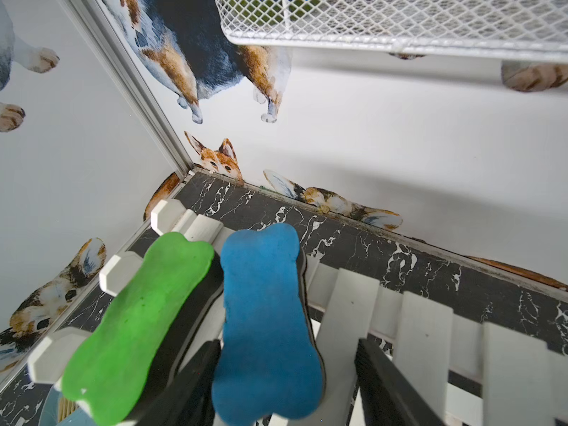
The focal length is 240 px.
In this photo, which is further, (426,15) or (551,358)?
(426,15)

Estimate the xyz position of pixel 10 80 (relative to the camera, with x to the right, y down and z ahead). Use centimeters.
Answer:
(-39.9, -18.1, 35.9)

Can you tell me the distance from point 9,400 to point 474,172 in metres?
0.773

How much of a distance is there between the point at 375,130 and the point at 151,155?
1.697 feet

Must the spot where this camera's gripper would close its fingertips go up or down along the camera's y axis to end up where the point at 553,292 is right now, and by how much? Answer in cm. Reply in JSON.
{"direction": "down", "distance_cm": 5.5}

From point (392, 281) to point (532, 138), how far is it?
0.785 ft

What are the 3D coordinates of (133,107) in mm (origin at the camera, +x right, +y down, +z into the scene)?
(-318, -208, 516)

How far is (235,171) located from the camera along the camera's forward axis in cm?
59.9

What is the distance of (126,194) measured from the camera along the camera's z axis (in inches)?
22.10

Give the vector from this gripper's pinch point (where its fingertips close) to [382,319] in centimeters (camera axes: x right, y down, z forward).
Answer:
(4.2, -0.6, 1.2)

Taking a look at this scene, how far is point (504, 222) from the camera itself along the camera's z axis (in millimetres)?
330

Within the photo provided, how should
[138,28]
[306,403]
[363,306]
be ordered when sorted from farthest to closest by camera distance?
[138,28]
[363,306]
[306,403]

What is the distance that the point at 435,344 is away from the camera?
9.7 centimetres

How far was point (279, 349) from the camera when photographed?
0.081m

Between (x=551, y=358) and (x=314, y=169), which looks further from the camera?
(x=314, y=169)

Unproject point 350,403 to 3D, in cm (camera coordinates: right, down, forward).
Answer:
(2.5, 6.7, 8.8)

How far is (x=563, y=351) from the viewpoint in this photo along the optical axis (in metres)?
0.295

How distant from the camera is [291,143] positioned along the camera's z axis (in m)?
0.432

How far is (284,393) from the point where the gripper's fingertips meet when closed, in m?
0.020

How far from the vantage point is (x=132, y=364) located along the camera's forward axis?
92 mm

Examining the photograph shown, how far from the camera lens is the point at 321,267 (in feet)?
0.406

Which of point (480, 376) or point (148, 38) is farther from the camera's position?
point (148, 38)

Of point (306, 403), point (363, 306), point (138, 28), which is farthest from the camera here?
point (138, 28)

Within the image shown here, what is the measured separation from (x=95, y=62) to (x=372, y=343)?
593 millimetres

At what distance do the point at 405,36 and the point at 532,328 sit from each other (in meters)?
0.406

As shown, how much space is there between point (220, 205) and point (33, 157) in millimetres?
313

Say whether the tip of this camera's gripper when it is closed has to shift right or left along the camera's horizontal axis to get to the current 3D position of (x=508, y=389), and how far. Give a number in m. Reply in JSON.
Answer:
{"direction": "right", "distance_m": 0.081}
